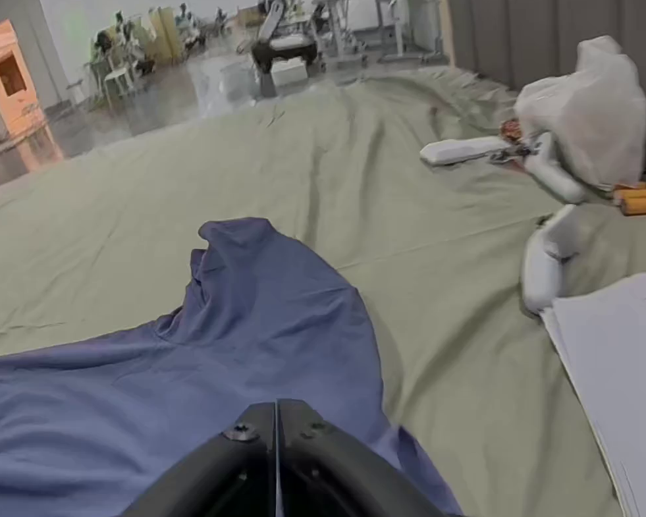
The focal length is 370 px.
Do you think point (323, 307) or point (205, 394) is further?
point (323, 307)

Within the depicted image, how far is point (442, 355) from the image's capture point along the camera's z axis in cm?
29.2

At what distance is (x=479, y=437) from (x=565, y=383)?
8.6 centimetres

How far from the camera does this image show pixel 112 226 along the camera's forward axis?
0.551 metres

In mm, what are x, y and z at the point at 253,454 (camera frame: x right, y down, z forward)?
(-15, 46, 79)

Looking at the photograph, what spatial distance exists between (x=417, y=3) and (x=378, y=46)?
92.8cm

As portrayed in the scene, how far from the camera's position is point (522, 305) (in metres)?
0.316

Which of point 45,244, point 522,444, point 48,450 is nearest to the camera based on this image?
point 522,444

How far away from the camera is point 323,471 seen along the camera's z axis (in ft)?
0.242

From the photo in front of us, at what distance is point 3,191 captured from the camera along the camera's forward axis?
35.36 inches

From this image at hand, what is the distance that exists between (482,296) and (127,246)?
1.518ft

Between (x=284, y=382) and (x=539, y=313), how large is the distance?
0.229 m

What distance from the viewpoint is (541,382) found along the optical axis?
0.830 feet

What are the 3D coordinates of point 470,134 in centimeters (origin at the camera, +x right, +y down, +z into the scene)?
(25.4, -20.7, 58.5)

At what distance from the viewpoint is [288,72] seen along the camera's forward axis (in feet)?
10.240

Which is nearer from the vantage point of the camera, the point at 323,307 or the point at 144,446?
the point at 144,446

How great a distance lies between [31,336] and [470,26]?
1.108m

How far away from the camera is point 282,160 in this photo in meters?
0.627

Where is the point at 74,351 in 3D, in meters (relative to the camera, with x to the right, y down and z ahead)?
(-0.264, 0.104, 0.335)

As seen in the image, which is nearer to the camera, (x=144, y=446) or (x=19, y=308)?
(x=144, y=446)

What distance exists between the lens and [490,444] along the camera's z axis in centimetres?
22.6

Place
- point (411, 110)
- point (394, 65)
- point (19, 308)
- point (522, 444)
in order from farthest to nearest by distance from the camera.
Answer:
point (394, 65), point (411, 110), point (19, 308), point (522, 444)

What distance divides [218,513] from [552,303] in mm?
323
